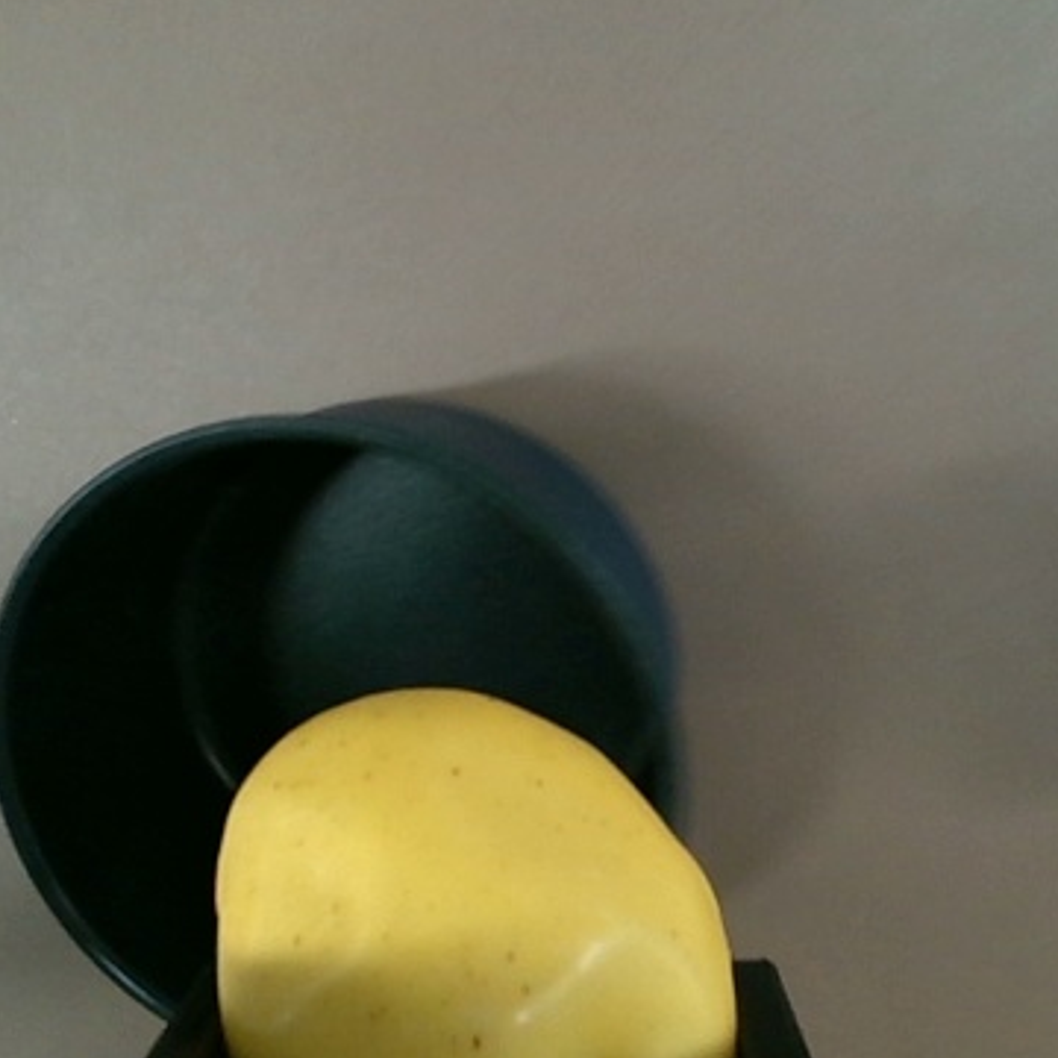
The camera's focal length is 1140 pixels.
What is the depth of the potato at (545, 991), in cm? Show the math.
Physical size ≈ 6.4 cm
Edges: (217, 997), (731, 988)
Apparent size = √((731 - 217)² + (997 - 988)²) = 514 px
Distance from the camera = focal length × physical size / apparent size = 1140 × 6.4 / 514 = 14.2 cm
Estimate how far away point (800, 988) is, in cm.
35.8
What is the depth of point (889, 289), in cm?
29.9
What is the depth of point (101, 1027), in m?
0.406
